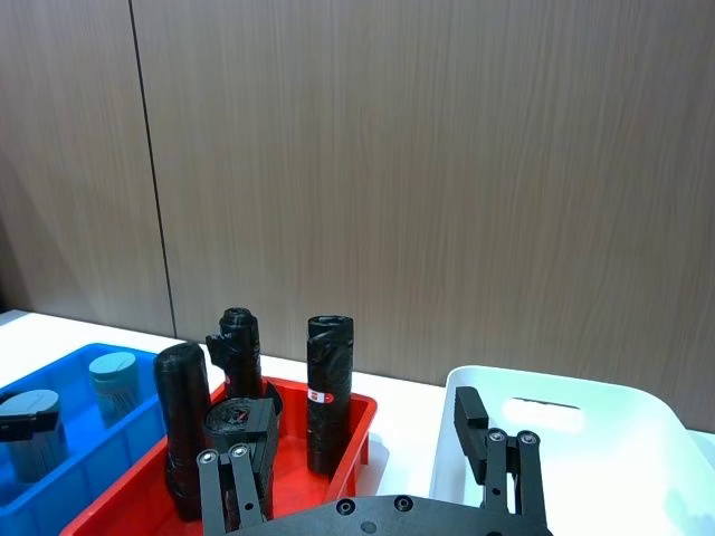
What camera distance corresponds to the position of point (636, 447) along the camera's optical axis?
1.336 ft

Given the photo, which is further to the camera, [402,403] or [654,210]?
[402,403]

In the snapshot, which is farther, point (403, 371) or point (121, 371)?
point (403, 371)

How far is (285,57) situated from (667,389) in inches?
24.57

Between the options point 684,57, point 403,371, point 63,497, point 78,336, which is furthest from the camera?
point 78,336

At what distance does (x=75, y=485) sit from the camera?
1.239 feet

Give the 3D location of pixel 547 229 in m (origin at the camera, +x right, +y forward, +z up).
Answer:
(0.227, 0.518, 0.046)

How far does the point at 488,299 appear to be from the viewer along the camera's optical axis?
0.566 meters

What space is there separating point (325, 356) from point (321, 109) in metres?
0.320

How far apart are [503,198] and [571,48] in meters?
0.169

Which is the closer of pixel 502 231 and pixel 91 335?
pixel 502 231

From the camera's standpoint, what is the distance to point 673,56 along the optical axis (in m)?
0.434

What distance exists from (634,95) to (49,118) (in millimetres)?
811

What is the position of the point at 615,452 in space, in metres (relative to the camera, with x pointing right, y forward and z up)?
(0.251, 0.421, -0.178)

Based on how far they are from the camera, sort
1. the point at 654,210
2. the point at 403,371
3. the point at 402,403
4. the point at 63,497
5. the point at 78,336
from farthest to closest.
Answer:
the point at 78,336 → the point at 403,371 → the point at 402,403 → the point at 654,210 → the point at 63,497

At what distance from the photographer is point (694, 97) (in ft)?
1.437

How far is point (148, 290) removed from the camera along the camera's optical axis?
738mm

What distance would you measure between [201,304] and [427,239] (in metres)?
0.383

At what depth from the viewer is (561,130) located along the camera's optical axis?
0.483 m

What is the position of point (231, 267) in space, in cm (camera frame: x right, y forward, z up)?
(-18.9, 67.3, 0.2)

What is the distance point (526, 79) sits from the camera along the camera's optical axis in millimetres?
479

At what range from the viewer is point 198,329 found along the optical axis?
731 mm

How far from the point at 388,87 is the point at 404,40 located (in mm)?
54
